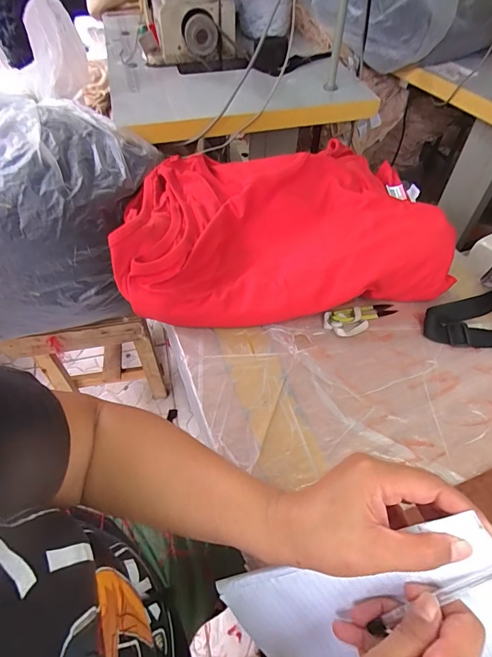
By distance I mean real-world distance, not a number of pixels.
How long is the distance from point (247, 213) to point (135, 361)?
81.7cm

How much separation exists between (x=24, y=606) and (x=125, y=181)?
596mm

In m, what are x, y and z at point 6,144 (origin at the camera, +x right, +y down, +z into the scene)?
(-0.372, -0.286, 0.571)

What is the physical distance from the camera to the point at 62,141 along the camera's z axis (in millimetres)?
615

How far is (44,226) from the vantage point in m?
0.57

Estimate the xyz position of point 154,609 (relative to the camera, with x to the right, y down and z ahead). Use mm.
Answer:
(-83, 253, 334)

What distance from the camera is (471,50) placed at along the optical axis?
91.4 centimetres

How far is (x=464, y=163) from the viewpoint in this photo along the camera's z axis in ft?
3.26

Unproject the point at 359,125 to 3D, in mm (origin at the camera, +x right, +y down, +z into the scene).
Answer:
(327, -584, 1065)

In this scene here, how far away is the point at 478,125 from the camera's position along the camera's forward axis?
91.5 cm

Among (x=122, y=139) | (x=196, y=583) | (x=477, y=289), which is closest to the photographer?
(x=196, y=583)

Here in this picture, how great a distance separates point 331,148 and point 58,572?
74.3 centimetres

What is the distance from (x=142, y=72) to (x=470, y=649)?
3.458 ft

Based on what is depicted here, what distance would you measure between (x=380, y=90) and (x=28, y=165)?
958 mm

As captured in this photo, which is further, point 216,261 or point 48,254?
point 48,254

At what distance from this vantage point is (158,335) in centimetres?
128.7

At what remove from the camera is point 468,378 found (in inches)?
18.83

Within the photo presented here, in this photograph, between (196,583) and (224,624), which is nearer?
(196,583)

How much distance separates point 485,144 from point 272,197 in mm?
683

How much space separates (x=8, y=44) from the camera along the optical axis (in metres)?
1.58

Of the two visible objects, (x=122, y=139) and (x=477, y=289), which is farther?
(x=122, y=139)

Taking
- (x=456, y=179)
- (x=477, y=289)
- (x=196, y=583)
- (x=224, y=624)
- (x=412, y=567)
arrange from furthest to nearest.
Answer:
(x=456, y=179)
(x=224, y=624)
(x=477, y=289)
(x=196, y=583)
(x=412, y=567)

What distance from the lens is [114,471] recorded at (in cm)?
28.7
